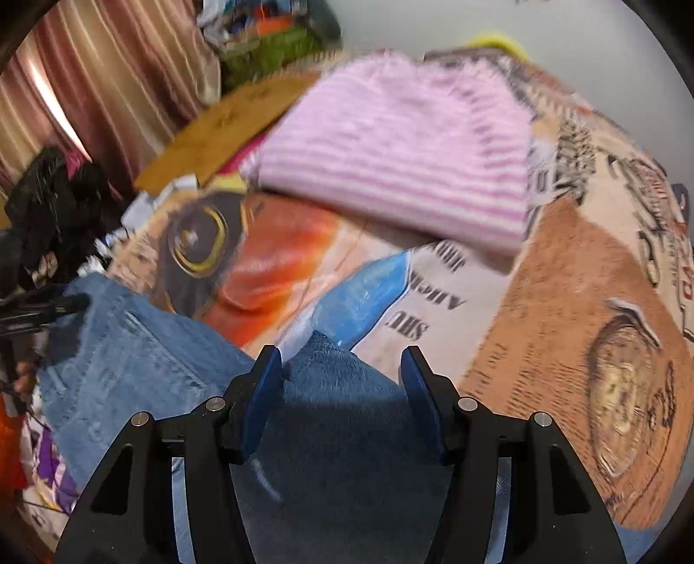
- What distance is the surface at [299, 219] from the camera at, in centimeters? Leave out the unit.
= 24.9
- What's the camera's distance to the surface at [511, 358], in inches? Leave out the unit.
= 5.3
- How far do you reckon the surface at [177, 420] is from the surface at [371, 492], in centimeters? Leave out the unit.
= 7.9
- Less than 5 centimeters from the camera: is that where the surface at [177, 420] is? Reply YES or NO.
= NO.
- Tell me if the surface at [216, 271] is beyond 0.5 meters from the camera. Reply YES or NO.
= NO.
